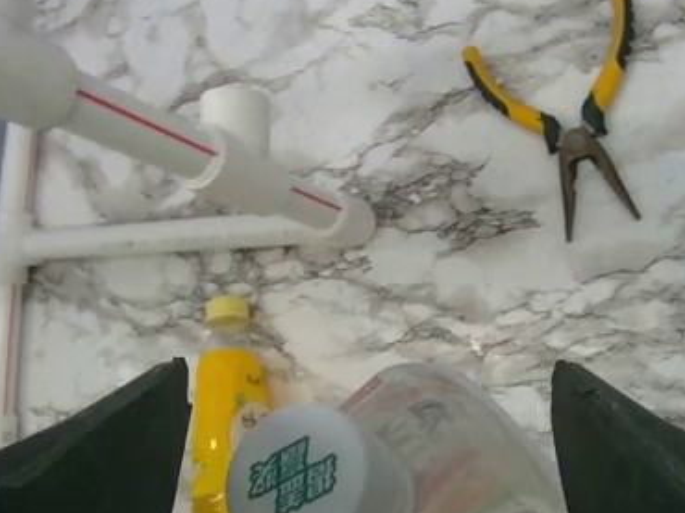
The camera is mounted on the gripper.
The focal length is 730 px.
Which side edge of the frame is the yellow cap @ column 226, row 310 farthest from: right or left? right
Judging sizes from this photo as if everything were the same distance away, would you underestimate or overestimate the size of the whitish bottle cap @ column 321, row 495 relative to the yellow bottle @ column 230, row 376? overestimate
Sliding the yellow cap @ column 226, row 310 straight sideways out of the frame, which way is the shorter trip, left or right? left
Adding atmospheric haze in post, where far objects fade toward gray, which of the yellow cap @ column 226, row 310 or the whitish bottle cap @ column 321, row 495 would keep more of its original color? the whitish bottle cap
